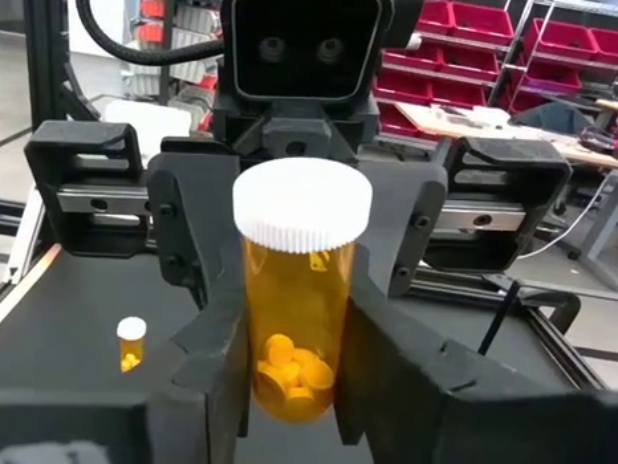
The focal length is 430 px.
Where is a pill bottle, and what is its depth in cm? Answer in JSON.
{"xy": [303, 196], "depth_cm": 8.3}
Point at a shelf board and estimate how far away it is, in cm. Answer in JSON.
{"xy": [417, 72], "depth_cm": 391.0}
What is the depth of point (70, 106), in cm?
54.6
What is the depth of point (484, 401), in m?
0.052
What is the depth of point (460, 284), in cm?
67.6
